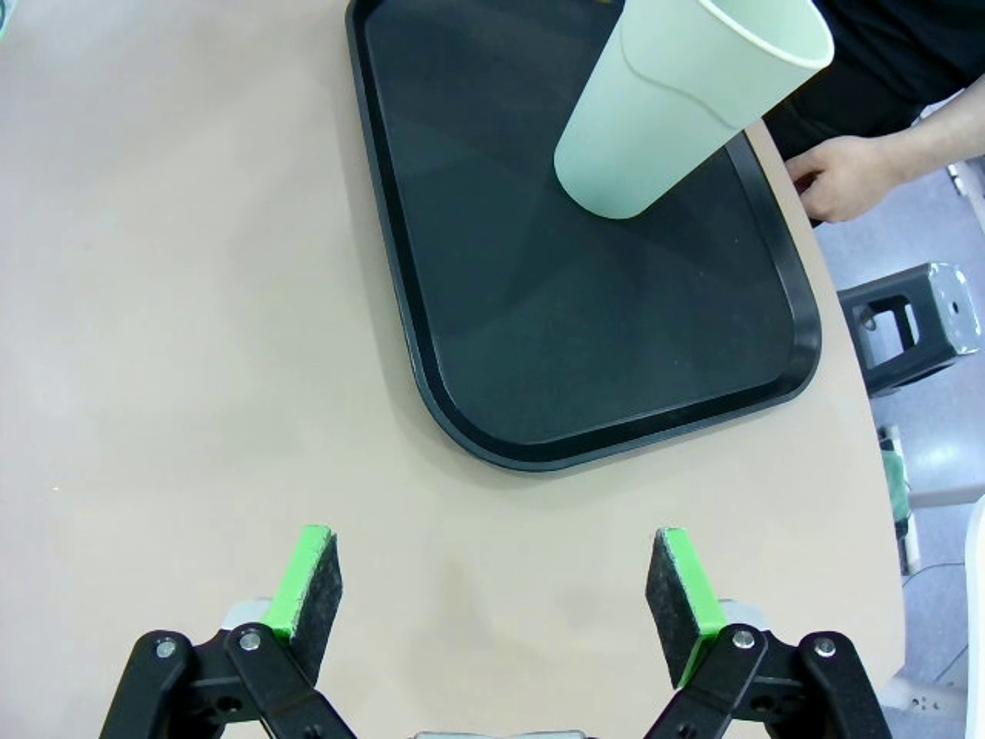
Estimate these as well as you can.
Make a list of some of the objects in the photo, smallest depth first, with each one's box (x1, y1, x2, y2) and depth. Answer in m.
1. light green cup: [554, 0, 834, 219]; 0.199 m
2. black tray: [346, 0, 820, 471]; 0.290 m
3. gray plastic stool: [839, 263, 982, 397]; 1.099 m

